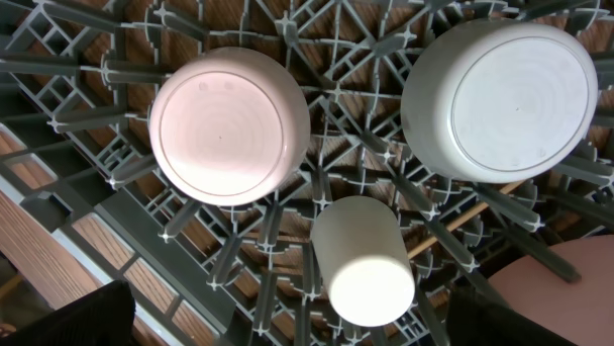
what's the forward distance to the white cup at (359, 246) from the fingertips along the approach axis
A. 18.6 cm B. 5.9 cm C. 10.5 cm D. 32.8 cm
C
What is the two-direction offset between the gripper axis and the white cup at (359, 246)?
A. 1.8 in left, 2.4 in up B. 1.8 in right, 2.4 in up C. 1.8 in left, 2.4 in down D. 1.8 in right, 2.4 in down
D
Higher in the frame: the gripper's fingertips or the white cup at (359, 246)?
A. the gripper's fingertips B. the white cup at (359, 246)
B
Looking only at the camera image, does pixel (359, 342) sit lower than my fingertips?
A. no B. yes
B
